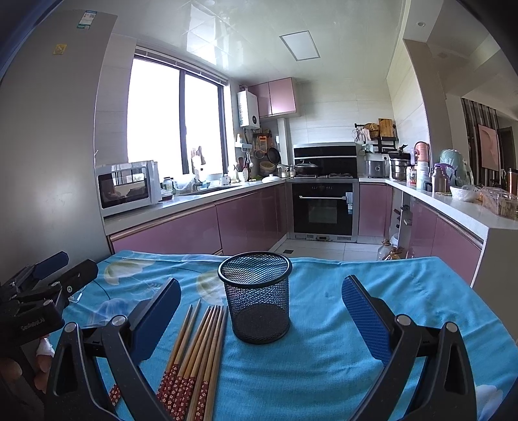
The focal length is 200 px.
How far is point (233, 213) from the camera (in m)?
1.44
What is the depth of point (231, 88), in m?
2.18
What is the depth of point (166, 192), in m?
1.31
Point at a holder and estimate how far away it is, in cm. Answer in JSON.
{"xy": [255, 298], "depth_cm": 20.2}
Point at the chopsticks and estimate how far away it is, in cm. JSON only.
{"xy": [196, 344], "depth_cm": 21.5}
